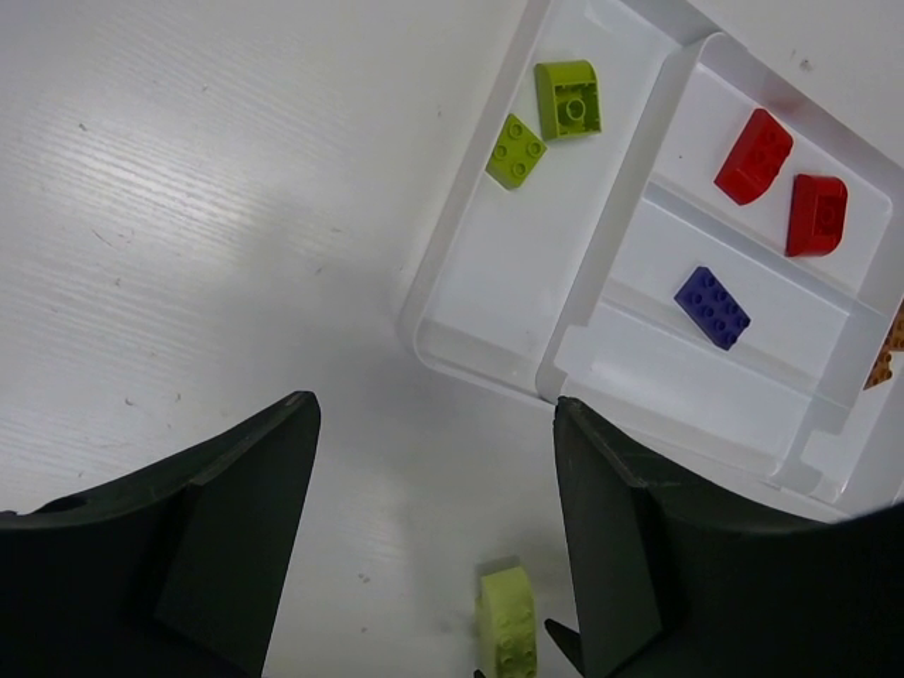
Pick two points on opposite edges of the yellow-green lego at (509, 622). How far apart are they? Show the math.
Physical size: about 4.0 cm
Endpoints: (478, 624), (534, 621)
Size in the image = sqrt((534 - 478)^2 + (624 - 621)^2) = 56 px
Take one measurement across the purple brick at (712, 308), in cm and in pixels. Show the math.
Physical size: about 3.3 cm
Endpoints: (697, 323), (729, 293)
Size in the image = sqrt((729 - 697)^2 + (323 - 293)^2) = 44 px
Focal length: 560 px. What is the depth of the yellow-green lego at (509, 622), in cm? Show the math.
Distance from the camera = focal length * physical size / size in the image = 560 * 4.0 / 56 = 40.0 cm
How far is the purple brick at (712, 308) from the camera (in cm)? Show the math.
Distance from the camera = focal length * physical size / size in the image = 560 * 3.3 / 44 = 42.0 cm
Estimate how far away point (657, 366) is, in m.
0.419
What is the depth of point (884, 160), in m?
0.420
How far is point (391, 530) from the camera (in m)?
0.381
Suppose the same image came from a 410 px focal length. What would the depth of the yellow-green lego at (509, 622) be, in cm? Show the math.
Distance from the camera = focal length * physical size / size in the image = 410 * 4.0 / 56 = 29.3 cm
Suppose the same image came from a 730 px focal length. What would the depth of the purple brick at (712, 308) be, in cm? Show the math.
Distance from the camera = focal length * physical size / size in the image = 730 * 3.3 / 44 = 54.8 cm
